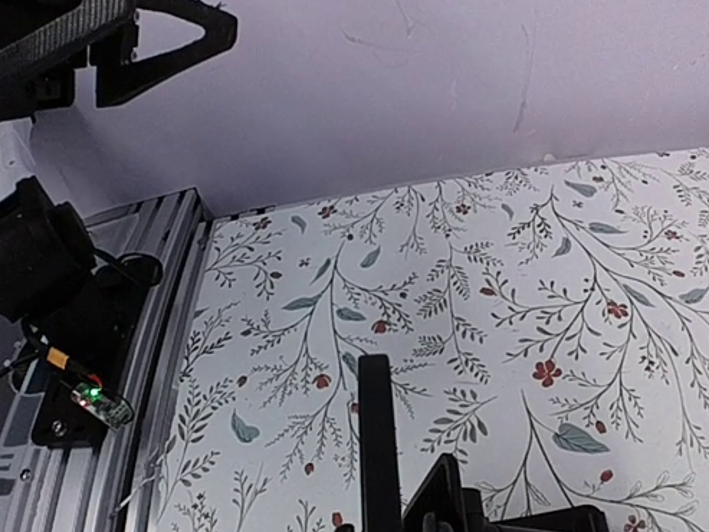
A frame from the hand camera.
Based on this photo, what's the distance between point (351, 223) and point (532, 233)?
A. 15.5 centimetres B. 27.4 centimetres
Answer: A
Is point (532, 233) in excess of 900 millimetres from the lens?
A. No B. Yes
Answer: A
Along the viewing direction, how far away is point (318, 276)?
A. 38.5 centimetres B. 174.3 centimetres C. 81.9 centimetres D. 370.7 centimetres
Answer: A
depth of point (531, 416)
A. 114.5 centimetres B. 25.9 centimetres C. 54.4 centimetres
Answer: B
